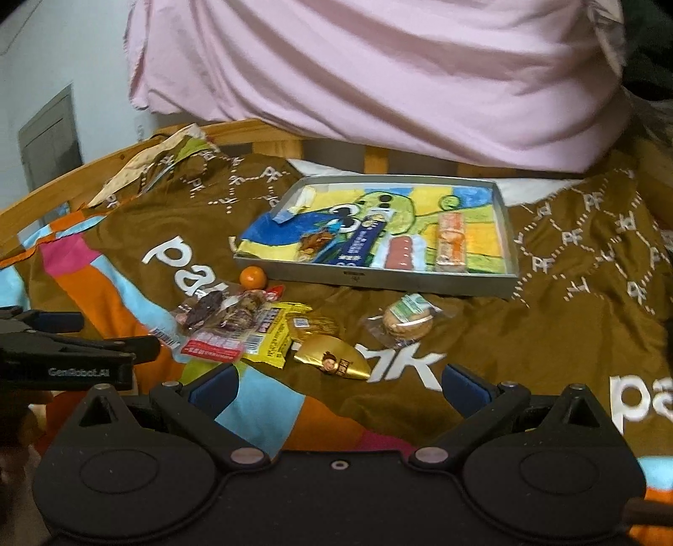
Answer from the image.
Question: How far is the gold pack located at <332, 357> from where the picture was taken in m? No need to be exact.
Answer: about 0.25 m

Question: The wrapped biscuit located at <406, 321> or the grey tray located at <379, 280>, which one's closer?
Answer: the wrapped biscuit

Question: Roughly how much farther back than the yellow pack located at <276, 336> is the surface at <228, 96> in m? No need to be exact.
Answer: about 0.32 m

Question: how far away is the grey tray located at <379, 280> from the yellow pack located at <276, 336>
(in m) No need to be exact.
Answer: about 0.13 m

